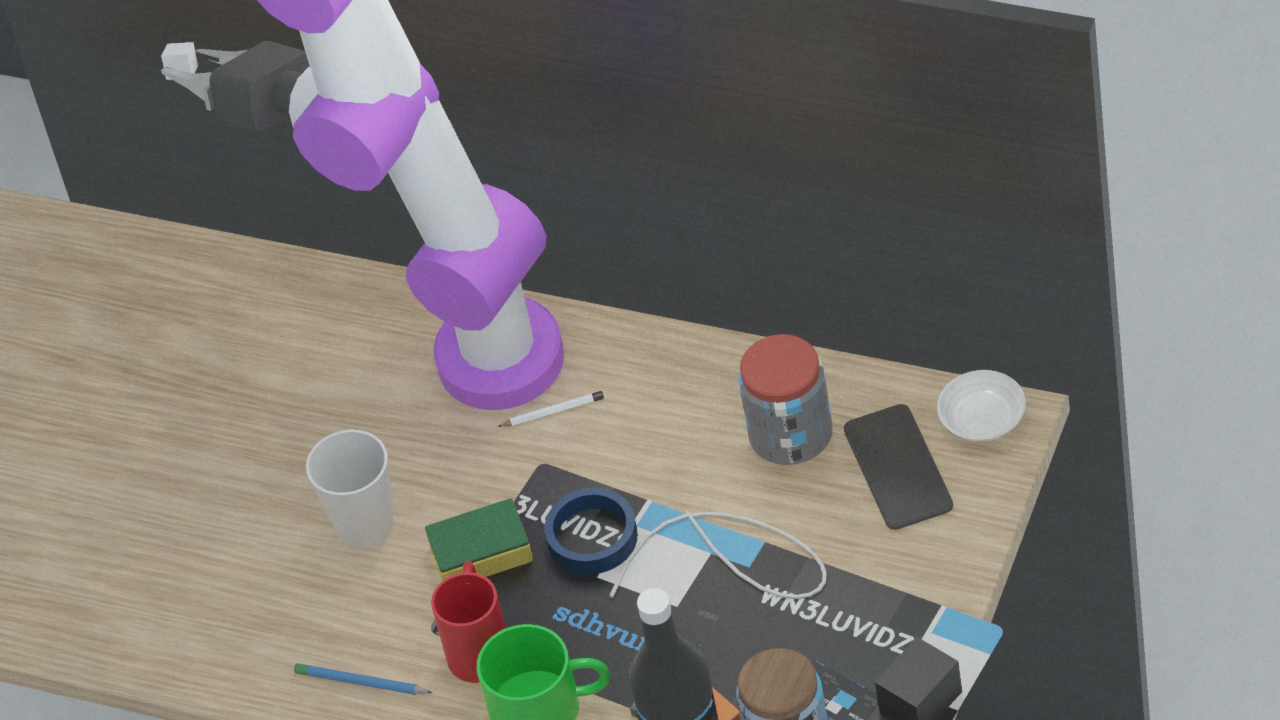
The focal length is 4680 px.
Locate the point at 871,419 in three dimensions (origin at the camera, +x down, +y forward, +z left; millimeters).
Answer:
(62, 4857, -240)

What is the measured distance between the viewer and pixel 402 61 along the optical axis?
15.232ft

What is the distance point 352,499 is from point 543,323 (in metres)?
0.33

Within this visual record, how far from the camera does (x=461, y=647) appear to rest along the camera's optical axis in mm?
4673

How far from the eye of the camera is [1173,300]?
6049 mm

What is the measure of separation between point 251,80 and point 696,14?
0.46 meters

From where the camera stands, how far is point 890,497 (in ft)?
15.71

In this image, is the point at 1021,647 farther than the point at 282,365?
Yes

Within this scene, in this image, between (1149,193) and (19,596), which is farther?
(1149,193)

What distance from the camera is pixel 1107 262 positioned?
191.68 inches

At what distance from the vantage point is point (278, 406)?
16.345ft

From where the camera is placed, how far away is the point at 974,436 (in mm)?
4828

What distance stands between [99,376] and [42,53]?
41.6 cm

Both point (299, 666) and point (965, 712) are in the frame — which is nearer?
point (299, 666)

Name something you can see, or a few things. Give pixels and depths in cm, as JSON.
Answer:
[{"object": "bowl", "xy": [981, 405], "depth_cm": 485.5}, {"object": "mug", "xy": [533, 675], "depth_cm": 471.0}]

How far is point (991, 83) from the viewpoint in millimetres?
4710

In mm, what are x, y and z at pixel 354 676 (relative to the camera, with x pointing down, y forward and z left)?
(320, 4731, 289)

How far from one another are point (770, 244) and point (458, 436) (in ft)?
1.34
